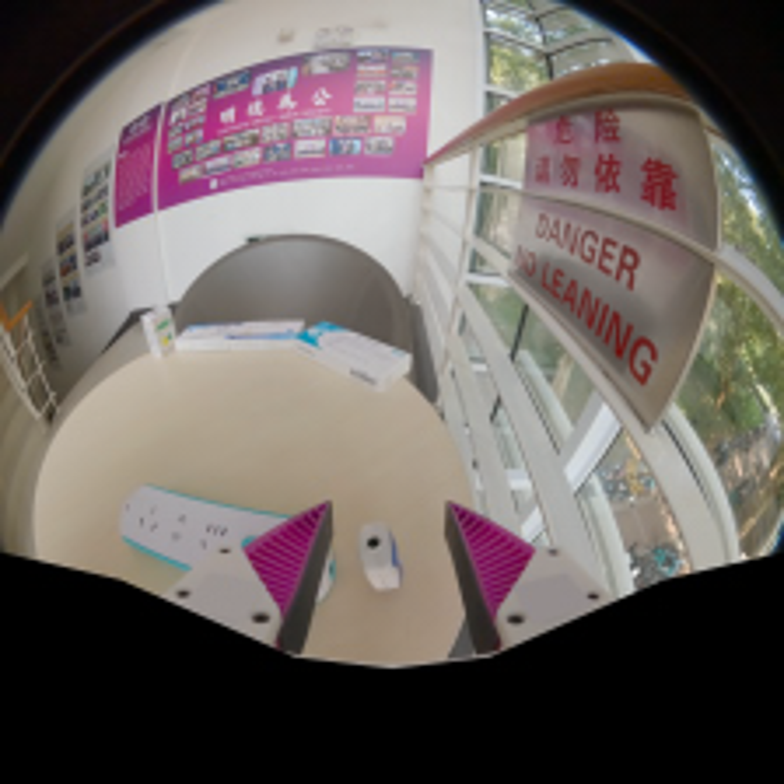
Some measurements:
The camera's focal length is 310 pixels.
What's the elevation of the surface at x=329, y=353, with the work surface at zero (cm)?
Its height is 1.8 cm.
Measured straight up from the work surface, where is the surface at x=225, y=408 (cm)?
It's 0.0 cm up.
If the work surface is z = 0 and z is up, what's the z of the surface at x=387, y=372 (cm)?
Its height is 1.9 cm.
